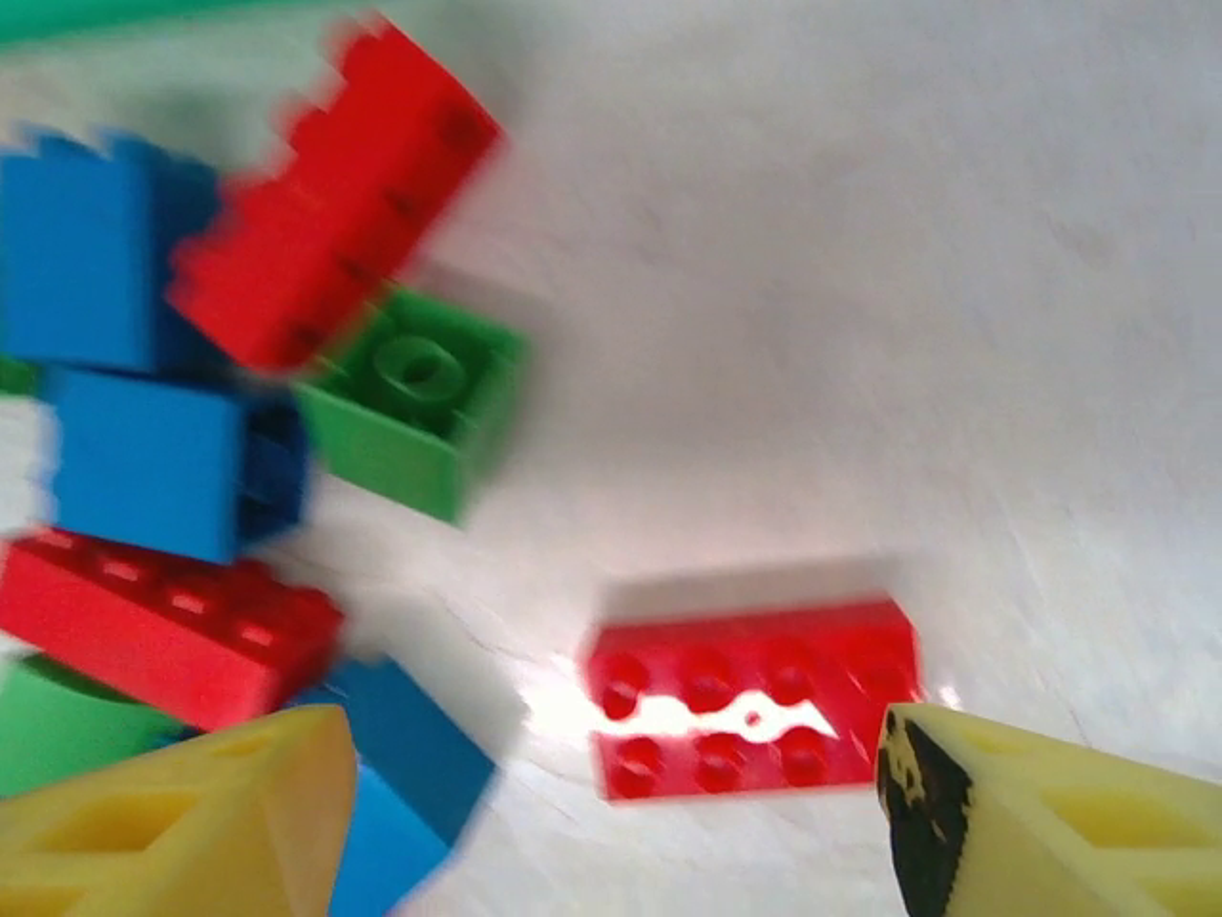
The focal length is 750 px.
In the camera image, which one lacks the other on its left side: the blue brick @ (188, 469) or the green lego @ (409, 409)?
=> The blue brick.
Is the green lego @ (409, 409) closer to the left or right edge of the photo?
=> Left.
